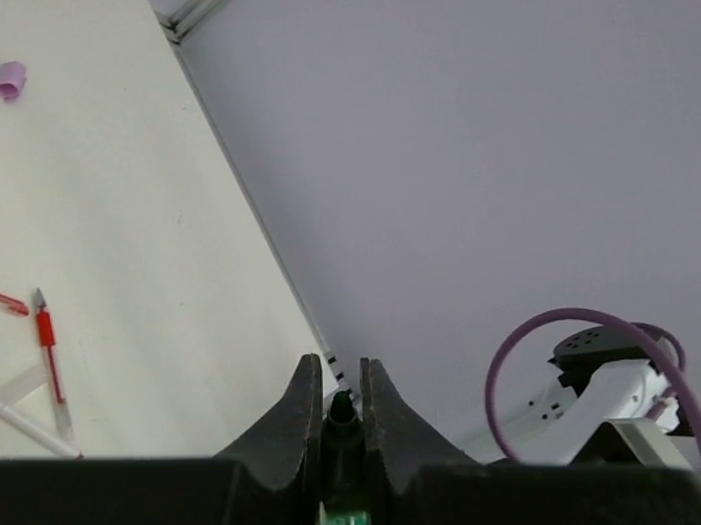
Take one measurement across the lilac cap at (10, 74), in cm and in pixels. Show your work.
Physical span ≈ 3.9 cm
Edges: (0, 96), (17, 62)
Apparent span = √((17 − 0)² + (96 − 62)²) = 38 px
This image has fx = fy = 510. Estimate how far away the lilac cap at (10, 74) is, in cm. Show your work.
Distance from the camera = focal length × physical span ÷ apparent span = 510 × 3.9 ÷ 38 = 52.3 cm
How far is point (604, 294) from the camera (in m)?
0.731
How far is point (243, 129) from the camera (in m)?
0.896
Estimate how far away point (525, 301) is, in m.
0.772
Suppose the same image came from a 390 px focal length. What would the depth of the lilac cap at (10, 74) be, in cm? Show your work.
Distance from the camera = focal length × physical span ÷ apparent span = 390 × 3.9 ÷ 38 = 40.0 cm
